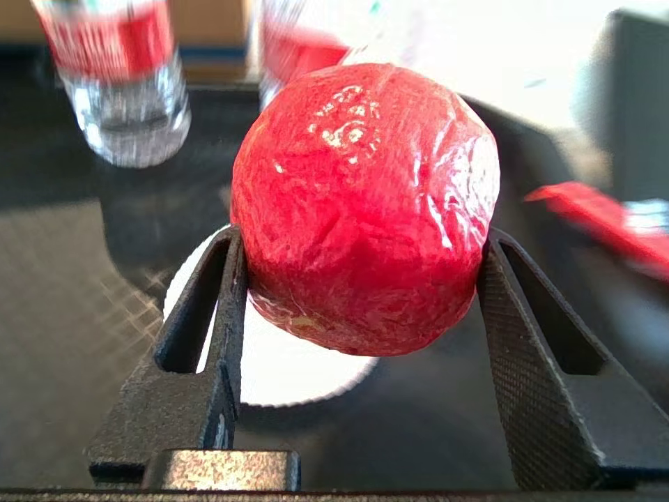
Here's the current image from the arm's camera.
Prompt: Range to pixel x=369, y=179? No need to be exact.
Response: 3 inches

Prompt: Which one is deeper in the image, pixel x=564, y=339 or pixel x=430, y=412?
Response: Pixel x=430, y=412

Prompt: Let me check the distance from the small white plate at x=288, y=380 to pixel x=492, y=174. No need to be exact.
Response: 5 inches

